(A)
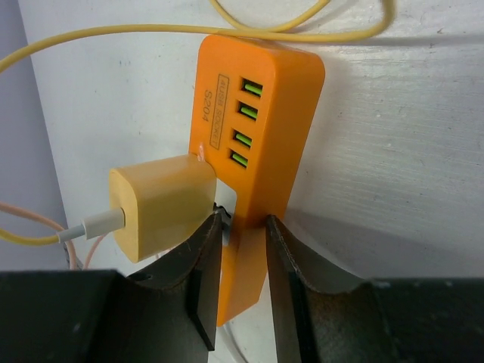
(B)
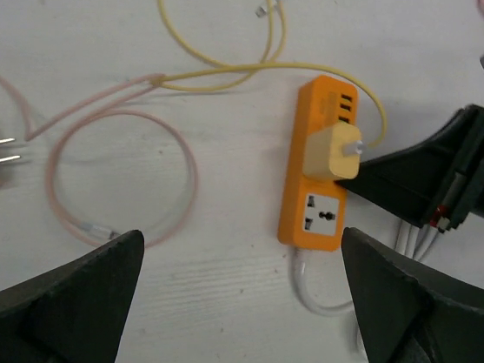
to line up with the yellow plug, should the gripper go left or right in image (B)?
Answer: right
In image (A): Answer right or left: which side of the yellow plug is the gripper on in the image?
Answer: right
